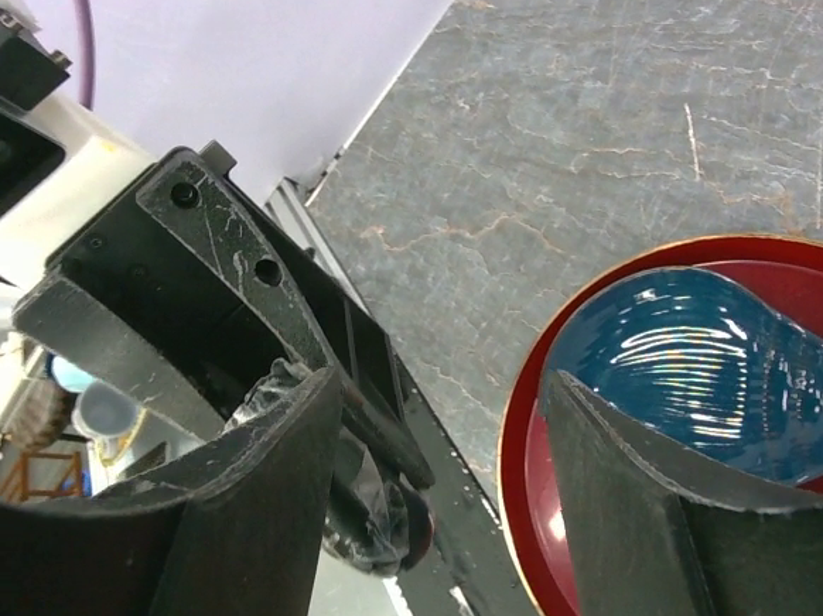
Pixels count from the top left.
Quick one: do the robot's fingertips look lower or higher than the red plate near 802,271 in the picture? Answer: In the picture, the robot's fingertips appear lower than the red plate near 802,271.
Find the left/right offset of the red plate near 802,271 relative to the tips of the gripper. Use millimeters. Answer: Close to 227 mm right.
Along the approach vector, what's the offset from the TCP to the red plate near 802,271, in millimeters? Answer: Around 160 mm to go.
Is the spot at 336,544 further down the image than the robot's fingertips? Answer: Yes.
